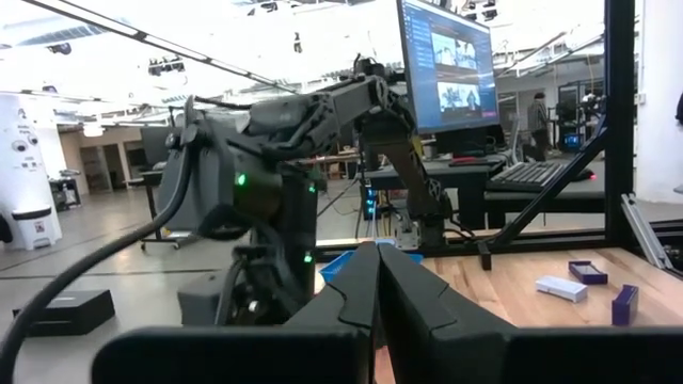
Query: What is the distance between the camera and pixel (113,50)? (in m)
Result: 4.24 m
Query: Quick sanity check: pixel (170,272) more than 1 m out from the camera? Write 1 for yes and 0 for no.
Result: 1
Query: How far does the camera sit from pixel (342,19)? (in m)
Result: 4.21 m
Query: What is the depth value of pixel (583,284)? (in m)
Result: 0.52 m
Query: Say which is nearer to the lens: pixel (486,270) or pixel (52,321).
Result: pixel (486,270)
